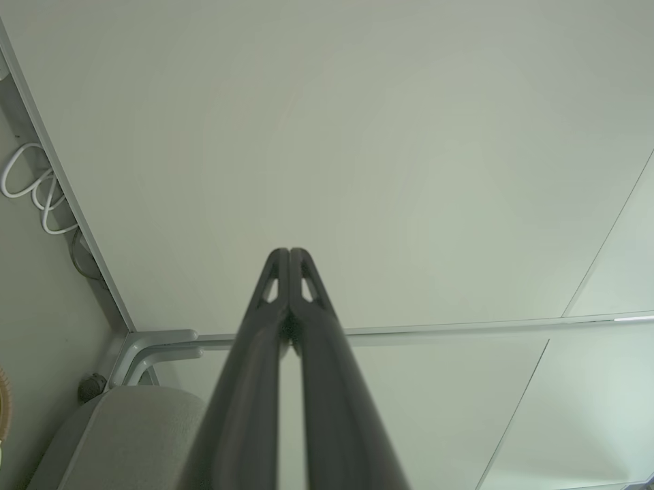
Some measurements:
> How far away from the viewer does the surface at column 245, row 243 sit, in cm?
approximately 72.5 cm
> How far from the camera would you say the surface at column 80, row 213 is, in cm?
approximately 64.1 cm
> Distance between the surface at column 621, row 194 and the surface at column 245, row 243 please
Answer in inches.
approximately 31.8 in
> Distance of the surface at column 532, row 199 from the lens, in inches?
approximately 28.5 in
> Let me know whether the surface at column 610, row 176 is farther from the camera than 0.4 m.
yep
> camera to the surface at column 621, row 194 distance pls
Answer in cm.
approximately 73.4 cm
